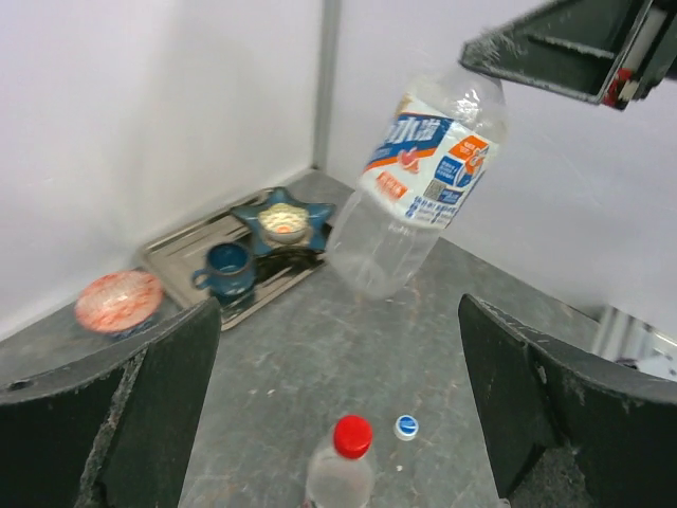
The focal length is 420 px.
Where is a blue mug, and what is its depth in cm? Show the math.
Position in the image: (229, 272)
Edge pixels: (218, 295), (234, 243)
Size in the image = √((234 - 218)² + (295 - 243)²) = 54 px
Actual size ≈ 9.3 cm
Depth = focal length × actual size / size in the image = 420 × 9.3 / 54 = 72.3 cm
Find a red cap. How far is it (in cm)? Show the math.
Position in the image: (353, 434)
Edge pixels: (352, 415), (352, 458)
Size in the image = 458 - 415 = 43 px
Actual size ≈ 3.3 cm
Depth = focal length × actual size / size in the image = 420 × 3.3 / 43 = 32.2 cm
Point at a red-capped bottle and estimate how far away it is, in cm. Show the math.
Position in the image: (342, 468)
Edge pixels: (310, 459), (376, 466)
Size in the image = √((376 - 310)² + (466 - 459)²) = 66 px
Actual size ≈ 6.1 cm
Depth = focal length × actual size / size in the image = 420 × 6.1 / 66 = 38.8 cm
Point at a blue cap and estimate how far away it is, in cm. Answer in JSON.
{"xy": [405, 425], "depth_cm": 57.1}
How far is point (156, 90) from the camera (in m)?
0.646
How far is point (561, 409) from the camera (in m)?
0.082
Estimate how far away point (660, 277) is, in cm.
71.5
